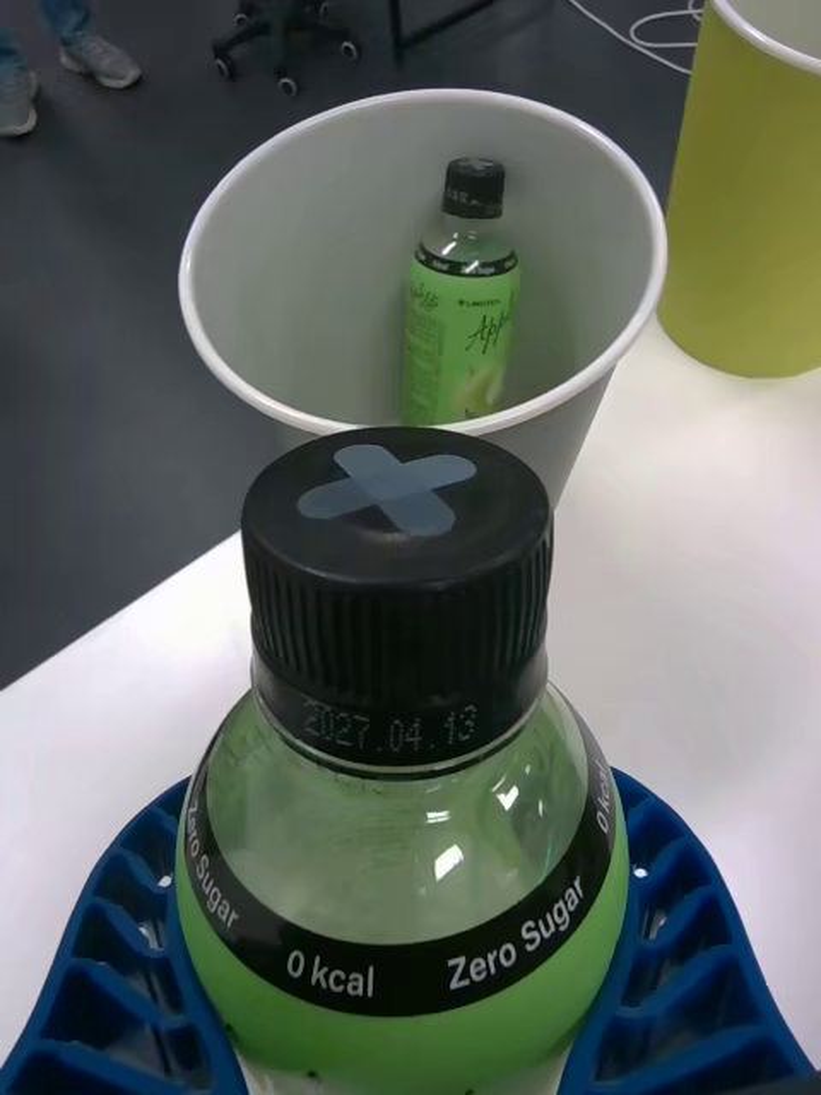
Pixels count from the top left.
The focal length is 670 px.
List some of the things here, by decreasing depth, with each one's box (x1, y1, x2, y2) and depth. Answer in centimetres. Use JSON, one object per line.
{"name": "black office chair", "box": [212, 0, 361, 96], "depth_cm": 192.0}
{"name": "white cable", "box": [568, 0, 703, 75], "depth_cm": 184.8}
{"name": "yellow-green bucket", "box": [660, 0, 821, 376], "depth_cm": 44.6}
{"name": "white bucket", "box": [180, 89, 665, 501], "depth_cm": 36.6}

